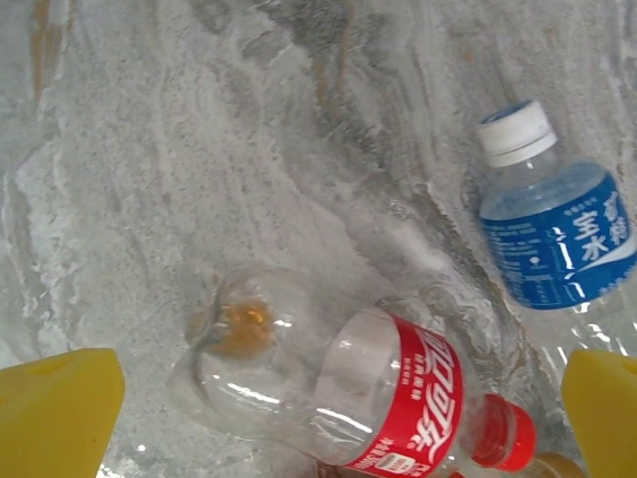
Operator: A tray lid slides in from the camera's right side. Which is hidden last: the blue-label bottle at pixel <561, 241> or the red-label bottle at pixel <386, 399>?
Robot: the red-label bottle
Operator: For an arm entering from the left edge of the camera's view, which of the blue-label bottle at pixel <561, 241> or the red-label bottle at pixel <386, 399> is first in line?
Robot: the red-label bottle
